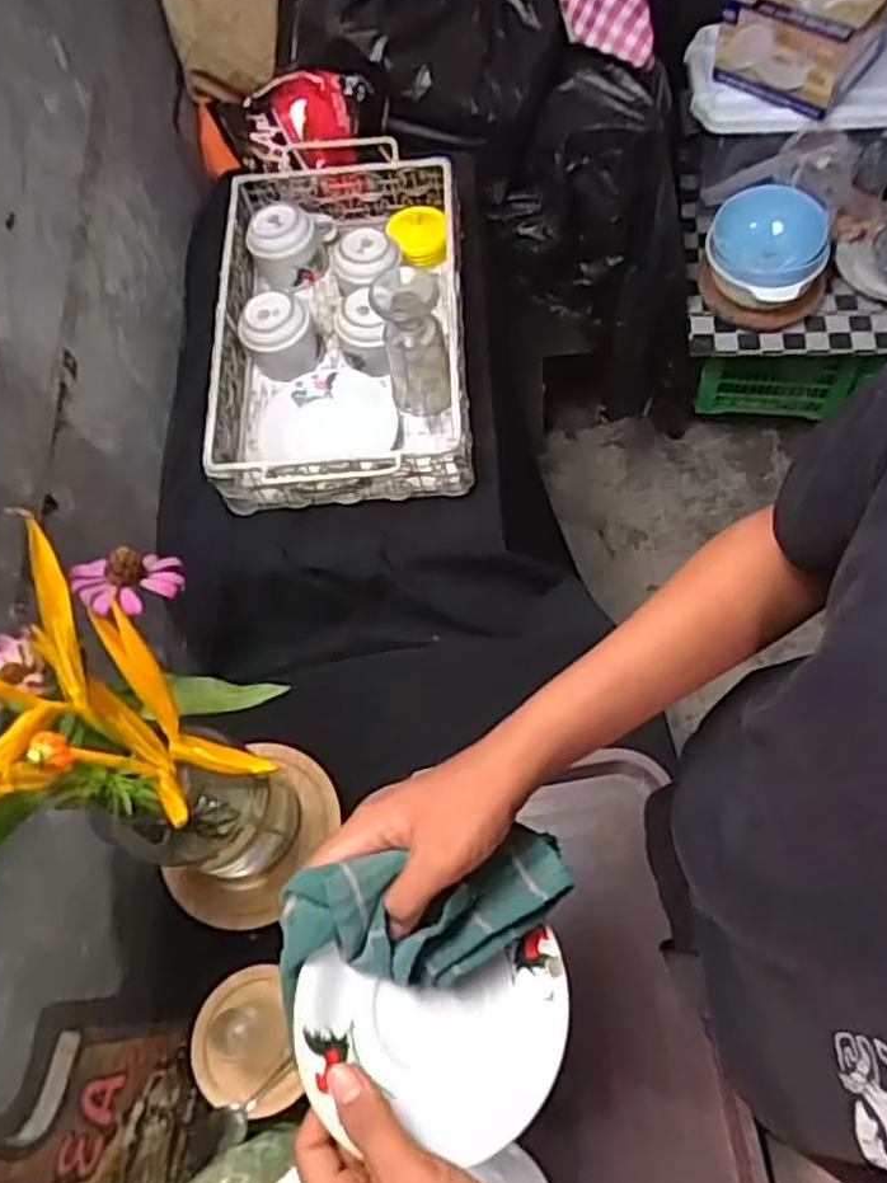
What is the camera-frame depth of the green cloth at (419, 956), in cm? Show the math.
Edges: (281, 951), (572, 884)
Actual size across the view ~ 16.0 cm
Apparent size = sqrt((572 - 281)**2 + (951 - 884)**2) = 299 px
Focal length ~ 810 px
Distance from the camera = focal length * actual size / apparent size = 810 * 16.0 / 299 = 43.3 cm
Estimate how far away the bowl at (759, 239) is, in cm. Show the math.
Edges: (704, 246), (830, 246)
Actual size across the view ~ 18.4 cm
Apparent size = 830 - 704 = 126 px
Distance from the camera = focal length * actual size / apparent size = 810 * 18.4 / 126 = 118.3 cm
